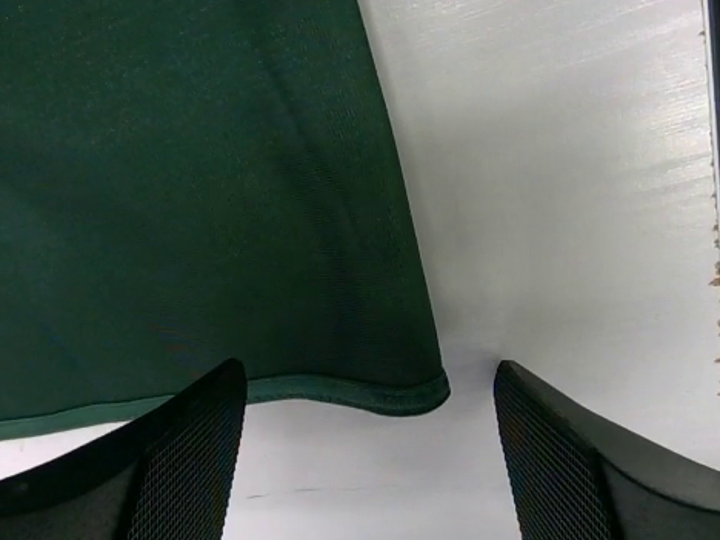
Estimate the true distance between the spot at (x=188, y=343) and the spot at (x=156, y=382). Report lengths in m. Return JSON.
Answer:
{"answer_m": 0.020}
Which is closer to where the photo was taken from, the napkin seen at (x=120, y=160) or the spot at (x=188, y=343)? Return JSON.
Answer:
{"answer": "napkin seen at (x=120, y=160)"}
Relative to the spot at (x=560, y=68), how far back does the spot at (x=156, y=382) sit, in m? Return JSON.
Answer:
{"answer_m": 0.062}
